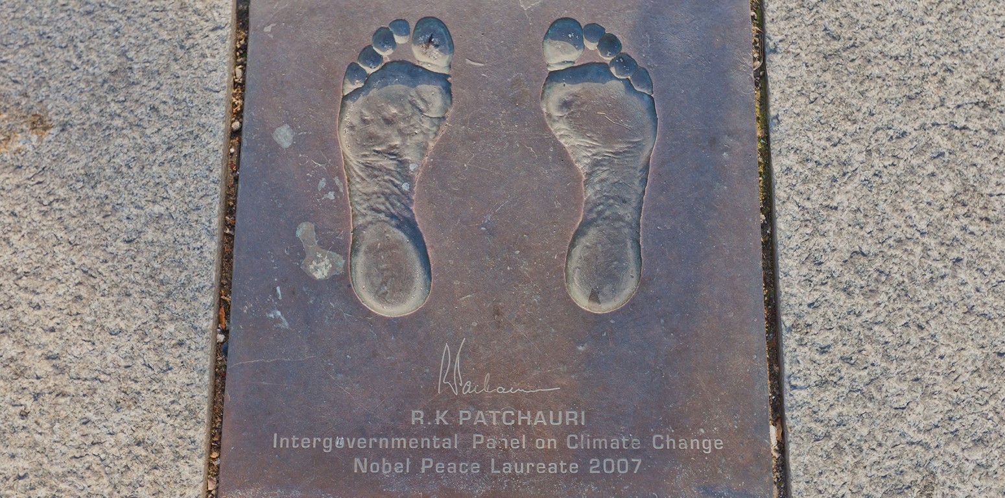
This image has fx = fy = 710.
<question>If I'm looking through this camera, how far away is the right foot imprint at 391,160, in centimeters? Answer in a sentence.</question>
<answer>From the viewpoint of this photo, the right foot imprint at 391,160 is 59.4 cm away.</answer>
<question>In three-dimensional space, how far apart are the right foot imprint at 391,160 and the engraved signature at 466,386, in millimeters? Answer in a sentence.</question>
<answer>Taking depth into account, the right foot imprint at 391,160 and the engraved signature at 466,386 are 198 mm apart.</answer>
